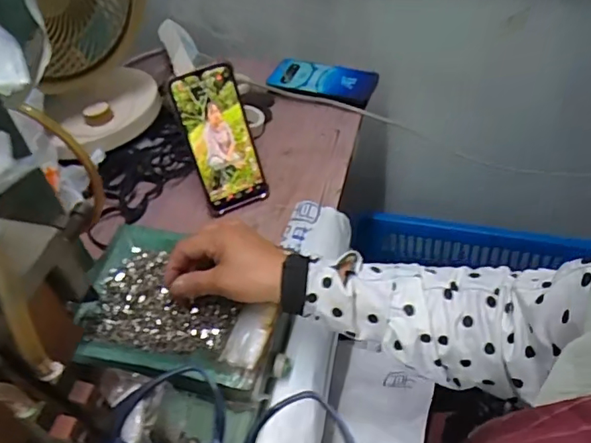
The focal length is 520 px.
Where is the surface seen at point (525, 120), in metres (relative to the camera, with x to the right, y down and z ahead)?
(0.463, -0.202, 1.071)

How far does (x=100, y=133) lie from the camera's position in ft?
2.284

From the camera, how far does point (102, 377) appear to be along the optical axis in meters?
0.300

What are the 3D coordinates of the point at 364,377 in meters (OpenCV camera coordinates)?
(0.089, 0.202, 0.665)

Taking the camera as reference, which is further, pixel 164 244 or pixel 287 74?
pixel 287 74

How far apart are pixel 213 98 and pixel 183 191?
14.9cm

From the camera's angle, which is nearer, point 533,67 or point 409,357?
point 409,357

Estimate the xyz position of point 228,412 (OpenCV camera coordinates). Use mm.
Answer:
(-57, 163, 433)

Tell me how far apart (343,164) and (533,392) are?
15.70 inches

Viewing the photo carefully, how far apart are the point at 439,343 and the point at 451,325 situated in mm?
19

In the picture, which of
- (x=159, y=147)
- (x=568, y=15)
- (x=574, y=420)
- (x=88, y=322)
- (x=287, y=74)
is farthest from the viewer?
(x=568, y=15)

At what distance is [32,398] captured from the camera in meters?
0.227

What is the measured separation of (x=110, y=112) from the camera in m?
0.693

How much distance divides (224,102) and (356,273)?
288mm

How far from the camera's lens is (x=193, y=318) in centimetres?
47.6

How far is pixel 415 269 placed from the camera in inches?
17.00

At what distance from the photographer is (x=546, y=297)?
354 mm

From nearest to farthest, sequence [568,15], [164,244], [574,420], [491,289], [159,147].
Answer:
[574,420] → [491,289] → [164,244] → [159,147] → [568,15]

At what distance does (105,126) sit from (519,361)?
1.871ft

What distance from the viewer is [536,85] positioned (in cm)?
102.1

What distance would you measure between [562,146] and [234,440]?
39.10 inches

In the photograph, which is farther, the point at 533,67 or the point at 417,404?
the point at 533,67

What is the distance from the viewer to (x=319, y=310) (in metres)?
0.430
